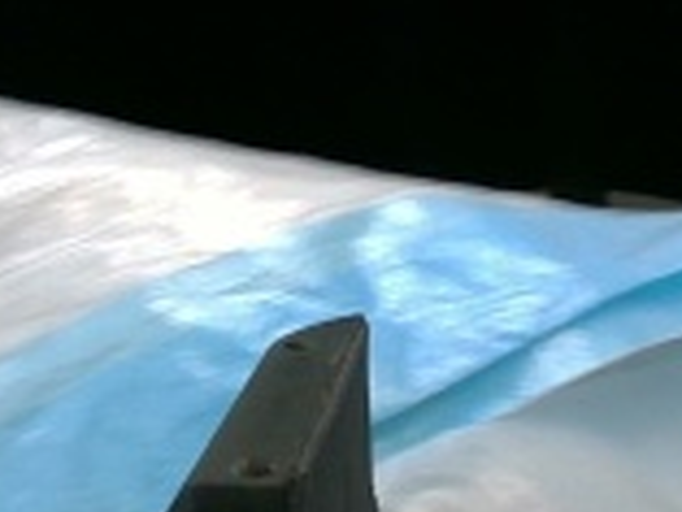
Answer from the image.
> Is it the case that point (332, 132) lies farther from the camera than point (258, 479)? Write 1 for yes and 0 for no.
1
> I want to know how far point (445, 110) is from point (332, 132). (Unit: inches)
~9.6 inches
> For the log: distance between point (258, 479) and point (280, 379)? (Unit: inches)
~0.8 inches
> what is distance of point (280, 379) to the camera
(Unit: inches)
~3.6 inches
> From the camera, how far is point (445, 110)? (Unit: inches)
~66.7 inches
